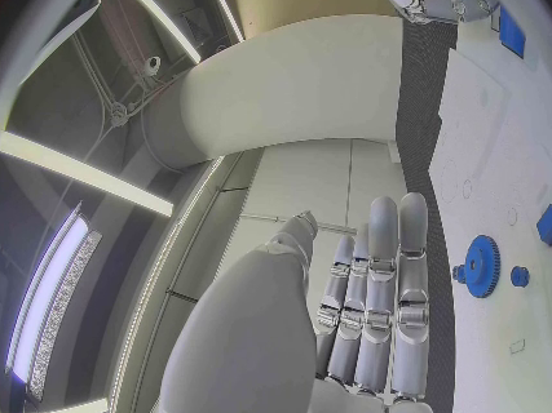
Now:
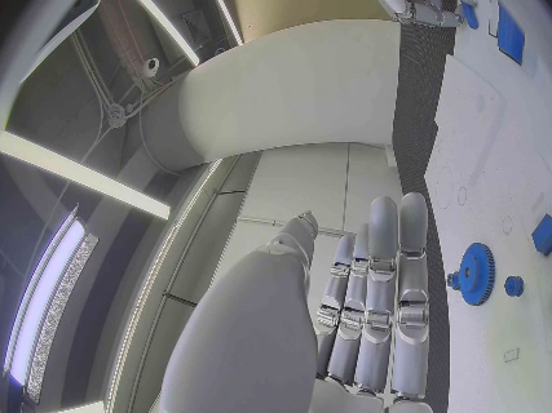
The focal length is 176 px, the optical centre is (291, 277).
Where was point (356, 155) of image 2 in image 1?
[359, 151]
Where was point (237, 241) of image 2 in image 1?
[240, 238]
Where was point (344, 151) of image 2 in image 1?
[347, 147]
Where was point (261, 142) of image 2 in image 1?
[264, 139]
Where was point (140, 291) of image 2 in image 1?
[143, 288]
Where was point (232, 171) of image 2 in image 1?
[234, 167]
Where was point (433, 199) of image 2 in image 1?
[438, 193]
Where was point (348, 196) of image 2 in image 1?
[351, 192]
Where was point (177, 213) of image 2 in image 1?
[180, 211]
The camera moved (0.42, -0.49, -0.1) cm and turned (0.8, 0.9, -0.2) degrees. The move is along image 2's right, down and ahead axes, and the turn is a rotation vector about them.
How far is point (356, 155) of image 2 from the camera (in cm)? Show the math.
Match in image 1: (359, 151)
Lens distortion: too large to triangulate
Depth: about 134.6 cm
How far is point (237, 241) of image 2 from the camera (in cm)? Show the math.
Match in image 1: (240, 238)
Lens distortion: too large to triangulate
Depth: about 133.4 cm
